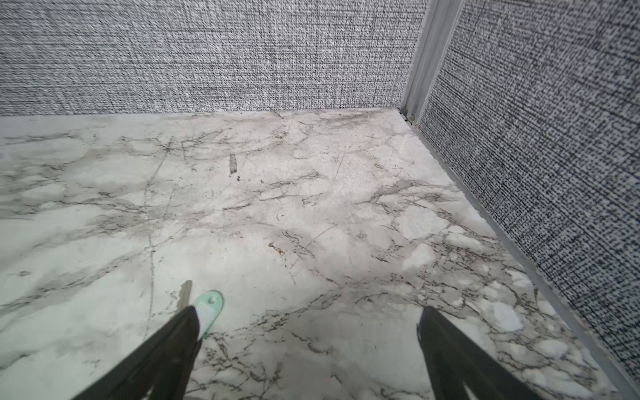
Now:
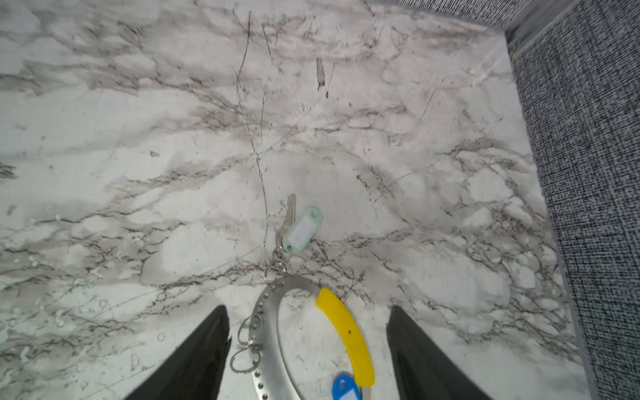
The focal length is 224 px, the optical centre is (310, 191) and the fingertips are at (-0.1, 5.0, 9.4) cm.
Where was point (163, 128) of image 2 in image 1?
[48, 243]
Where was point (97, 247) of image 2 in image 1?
out of view
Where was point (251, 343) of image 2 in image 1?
out of view
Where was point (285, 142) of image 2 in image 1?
[188, 228]
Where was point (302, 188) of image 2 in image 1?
[201, 271]
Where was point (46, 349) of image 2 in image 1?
out of view
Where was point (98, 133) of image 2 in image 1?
out of view
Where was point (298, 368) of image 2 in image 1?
out of view
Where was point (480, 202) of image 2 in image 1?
[416, 240]
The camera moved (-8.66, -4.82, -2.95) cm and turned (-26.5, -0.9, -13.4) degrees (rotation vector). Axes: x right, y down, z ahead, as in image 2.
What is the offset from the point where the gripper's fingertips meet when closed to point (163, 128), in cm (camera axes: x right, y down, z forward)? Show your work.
In image 1: (48, 243)
Lens distortion: small
Without the rotation = (48, 243) rotated by (26.5, 0.9, 13.4) degrees = (47, 73)
Shift in x = 47 − 163 = -116 px
Pixels from centre = 47 − 310 = -263 px
Depth = (focal length × move right − pixels from centre × move ahead) ÷ shift = (224 × (-8.66) − (-263) × (-2.95)) ÷ (-116) = (-1939.84 − 775.85) ÷ (-116) = -2715.69 ÷ (-116) = 23.4 cm
Right of the camera ≈ -15.3 cm
Down from the camera ≈ -6.2 cm
From the fingertips = (right, down, depth) − fingertips = (-15.3, -6.2, 23.4) − (-0.1, 5.0, 9.4) = (-15.2, -11.2, 14.0) cm
Would closing now pinch that exact spot? no
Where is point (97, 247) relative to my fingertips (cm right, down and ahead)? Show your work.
In image 1: out of view, so can't triangulate
Depth ≈ 19.2 cm
Right of the camera ≈ -18.3 cm
Down from the camera ≈ 4.5 cm
From the fingertips = (right, down, depth) − fingertips = (-18.3, 4.5, 19.2) − (-0.1, 5.0, 9.4) = (-18.2, -0.5, 9.8) cm
Would closing now pinch that exact spot? no
